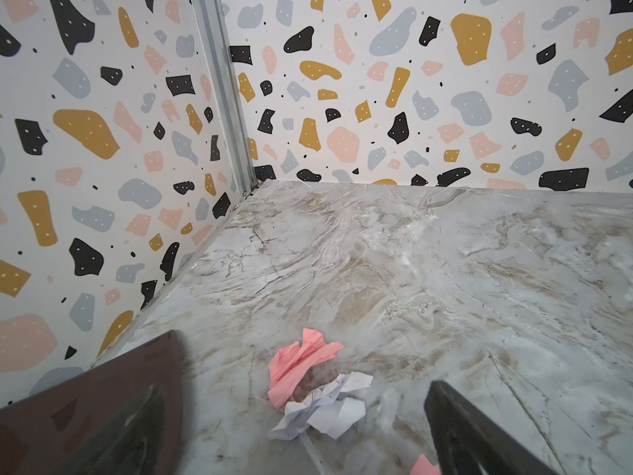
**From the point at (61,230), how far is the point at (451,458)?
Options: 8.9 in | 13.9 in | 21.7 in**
13.9 in

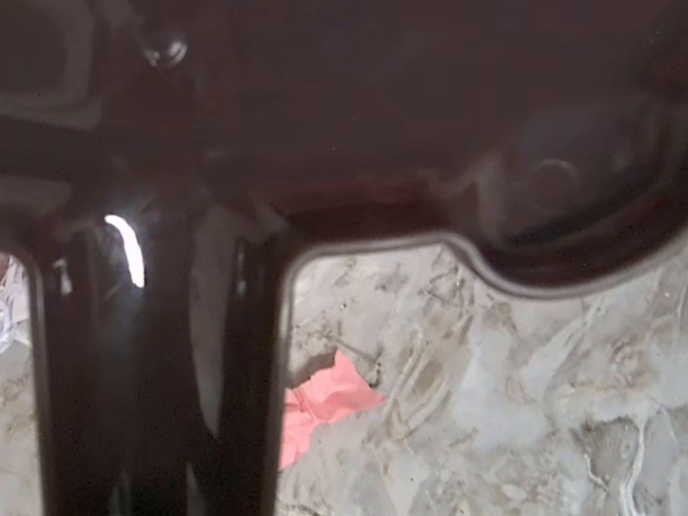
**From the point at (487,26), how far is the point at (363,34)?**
0.6 in

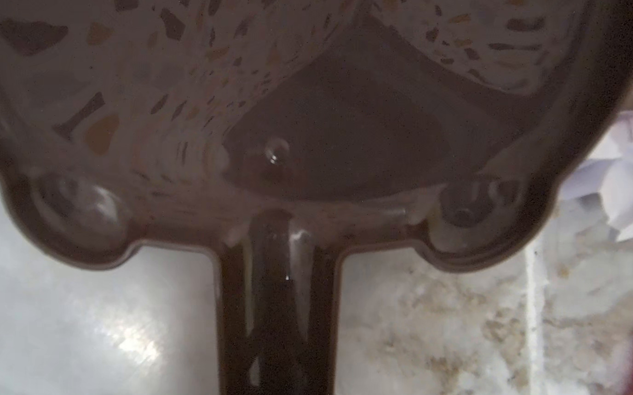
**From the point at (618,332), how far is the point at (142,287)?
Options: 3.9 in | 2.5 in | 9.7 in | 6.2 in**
6.2 in

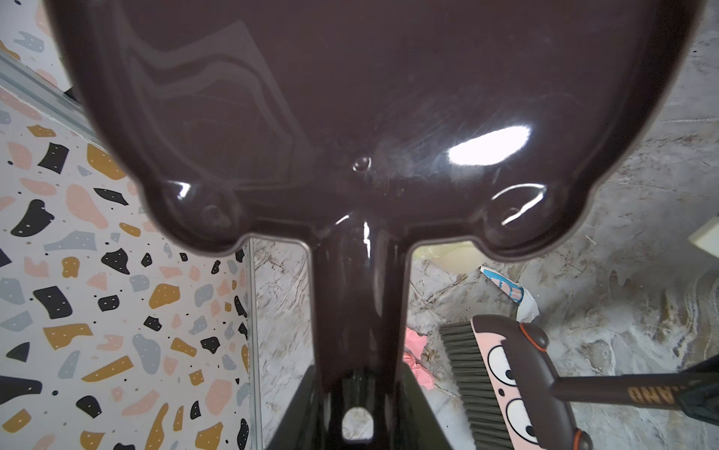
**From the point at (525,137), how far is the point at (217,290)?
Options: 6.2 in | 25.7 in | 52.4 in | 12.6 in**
25.7 in

